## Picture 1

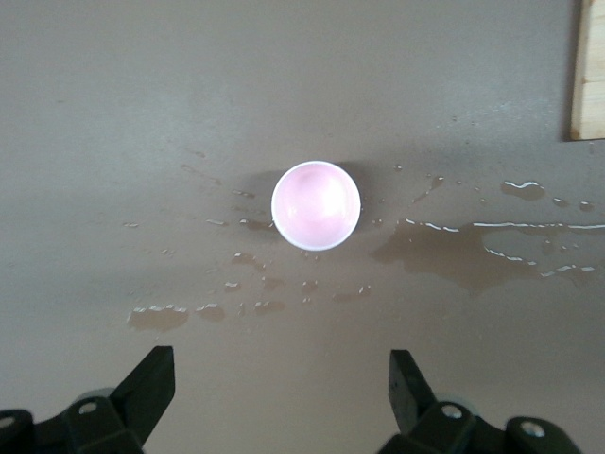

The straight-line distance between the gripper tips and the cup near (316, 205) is 24.7 cm.
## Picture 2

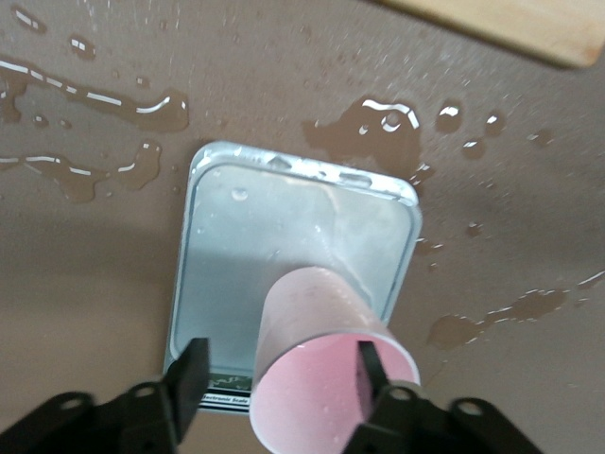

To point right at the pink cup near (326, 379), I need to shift 2.1 cm right and 1.4 cm down.
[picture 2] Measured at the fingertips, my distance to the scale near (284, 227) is 8.3 cm.
